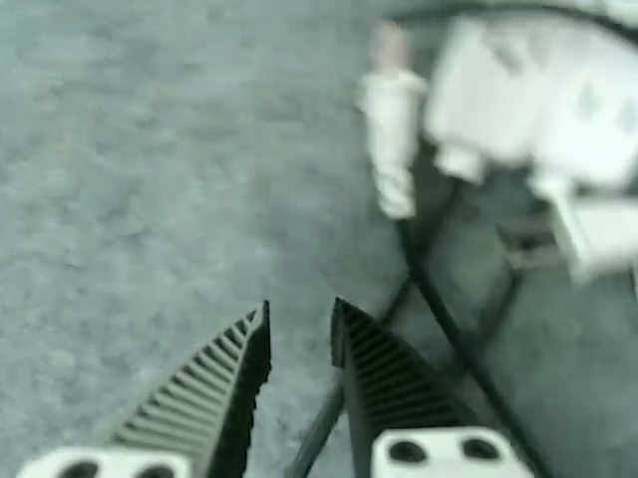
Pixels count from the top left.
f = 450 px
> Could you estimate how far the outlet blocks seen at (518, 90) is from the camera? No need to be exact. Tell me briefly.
Close to 11cm.
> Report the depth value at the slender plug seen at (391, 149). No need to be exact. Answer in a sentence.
I'd estimate 11cm.
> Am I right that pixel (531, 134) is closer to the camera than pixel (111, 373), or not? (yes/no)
Yes.
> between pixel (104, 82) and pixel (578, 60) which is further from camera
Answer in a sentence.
The more distant is pixel (104, 82).
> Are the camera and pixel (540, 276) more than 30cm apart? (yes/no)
No.
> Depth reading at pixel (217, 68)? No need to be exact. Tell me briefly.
13cm or so.
